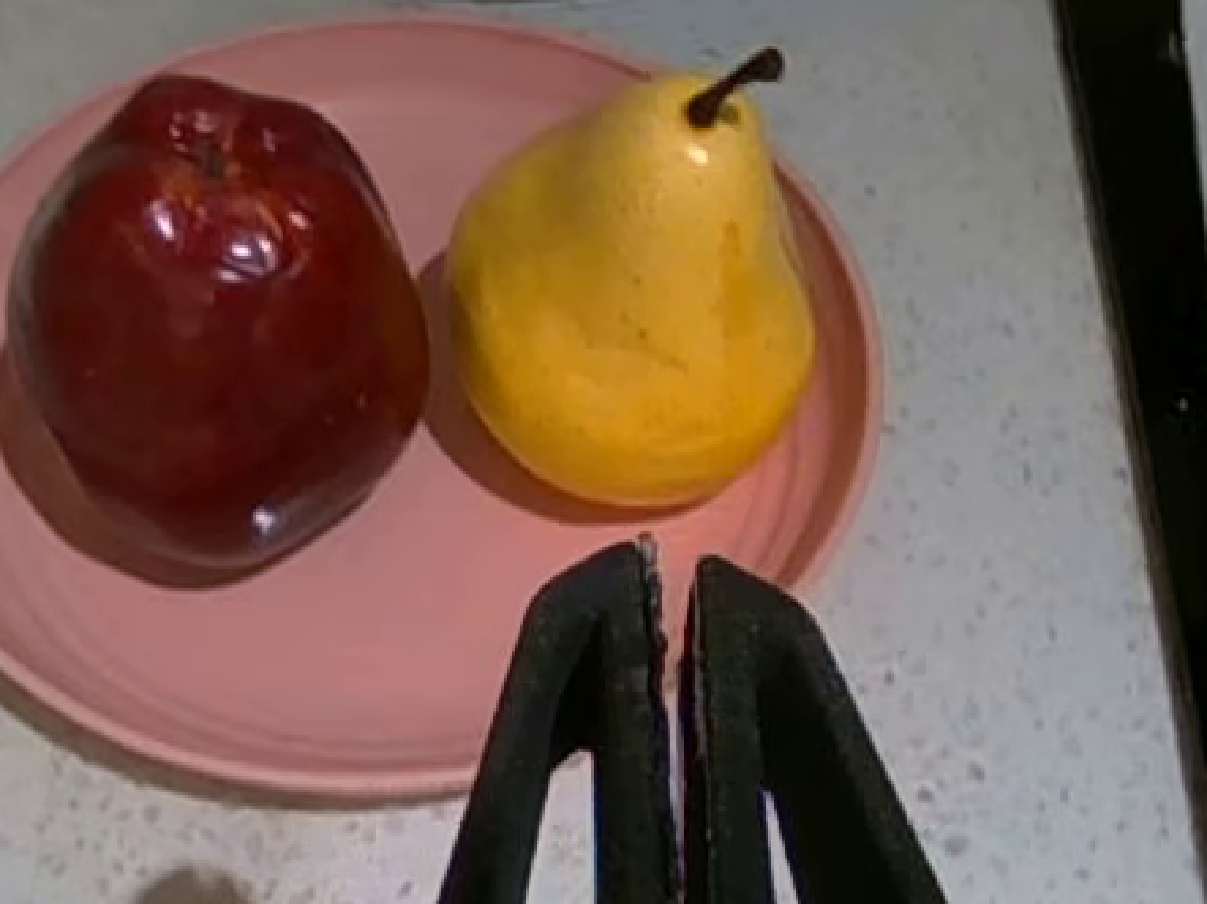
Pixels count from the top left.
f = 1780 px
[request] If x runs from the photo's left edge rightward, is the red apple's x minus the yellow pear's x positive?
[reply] No.
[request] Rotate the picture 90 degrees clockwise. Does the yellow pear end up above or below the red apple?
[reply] Below.
